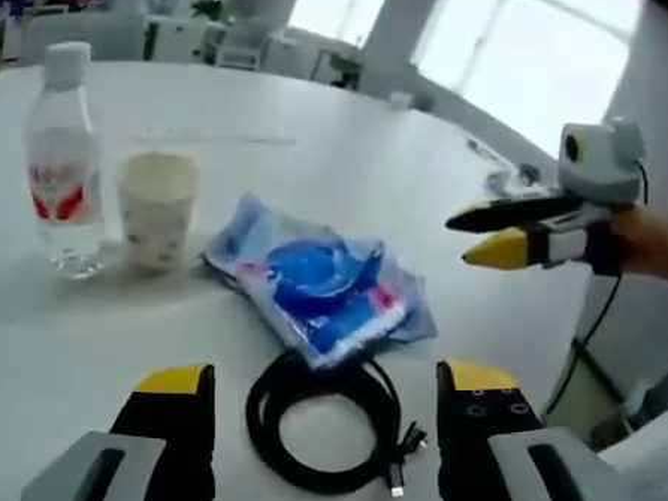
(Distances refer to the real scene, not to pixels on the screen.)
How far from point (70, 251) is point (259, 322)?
6.41 inches

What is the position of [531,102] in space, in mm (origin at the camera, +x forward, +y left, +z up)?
(1887, -1529, 1091)

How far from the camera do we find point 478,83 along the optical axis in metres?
2.145

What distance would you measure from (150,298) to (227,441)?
0.413 feet

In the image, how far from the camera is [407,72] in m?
1.474

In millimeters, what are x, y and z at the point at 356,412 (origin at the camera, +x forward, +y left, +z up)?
(214, -18, -120)

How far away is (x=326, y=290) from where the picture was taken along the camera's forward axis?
9.36 inches

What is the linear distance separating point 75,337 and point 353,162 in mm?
533

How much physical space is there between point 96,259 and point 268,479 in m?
0.209

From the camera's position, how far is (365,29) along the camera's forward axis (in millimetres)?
2816

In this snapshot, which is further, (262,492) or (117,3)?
(117,3)

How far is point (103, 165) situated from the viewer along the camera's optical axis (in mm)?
309

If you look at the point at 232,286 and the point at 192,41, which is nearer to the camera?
the point at 232,286

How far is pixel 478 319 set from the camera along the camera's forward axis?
0.359 metres

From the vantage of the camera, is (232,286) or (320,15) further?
(320,15)

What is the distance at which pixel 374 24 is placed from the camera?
8.771 feet

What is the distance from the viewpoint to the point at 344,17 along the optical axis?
9.721 ft
